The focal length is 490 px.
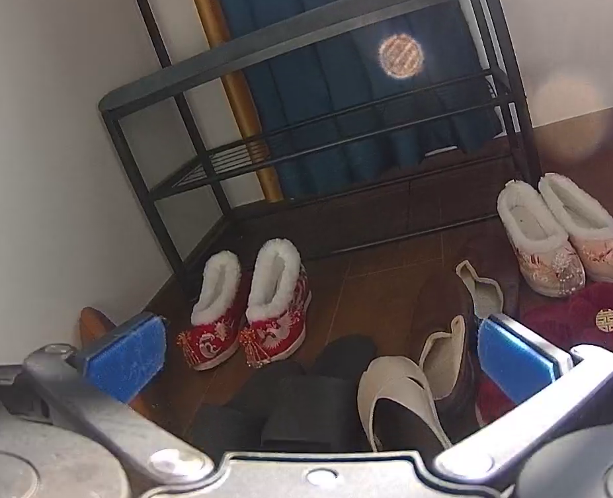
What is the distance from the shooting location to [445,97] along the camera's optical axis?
3.492 feet

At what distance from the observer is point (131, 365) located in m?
0.113

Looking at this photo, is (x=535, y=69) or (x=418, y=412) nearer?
(x=418, y=412)

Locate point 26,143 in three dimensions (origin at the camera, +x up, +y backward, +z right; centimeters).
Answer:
(17.1, -74.4, -48.8)

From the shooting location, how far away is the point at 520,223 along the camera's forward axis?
29.05 inches

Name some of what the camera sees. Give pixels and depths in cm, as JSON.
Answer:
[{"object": "black slides", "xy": [294, 405], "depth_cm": 58.7}, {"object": "black shoe rack", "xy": [321, 114], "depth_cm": 115.4}]

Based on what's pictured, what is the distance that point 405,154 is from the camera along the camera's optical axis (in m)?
1.114

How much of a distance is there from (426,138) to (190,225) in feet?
2.011

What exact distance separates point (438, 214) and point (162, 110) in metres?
0.700

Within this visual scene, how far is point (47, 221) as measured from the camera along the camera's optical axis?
773 millimetres

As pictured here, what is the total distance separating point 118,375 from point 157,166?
41.78 inches

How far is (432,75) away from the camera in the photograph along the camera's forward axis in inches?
41.23

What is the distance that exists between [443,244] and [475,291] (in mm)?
224

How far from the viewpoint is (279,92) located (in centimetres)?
114.9

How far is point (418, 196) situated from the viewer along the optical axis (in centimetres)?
111.8

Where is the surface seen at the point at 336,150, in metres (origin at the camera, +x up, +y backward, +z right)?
(0.236, -1.173, 0.073)

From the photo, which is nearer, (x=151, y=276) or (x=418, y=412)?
(x=418, y=412)

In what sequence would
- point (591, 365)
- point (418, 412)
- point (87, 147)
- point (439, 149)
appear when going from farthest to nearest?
point (439, 149), point (87, 147), point (418, 412), point (591, 365)
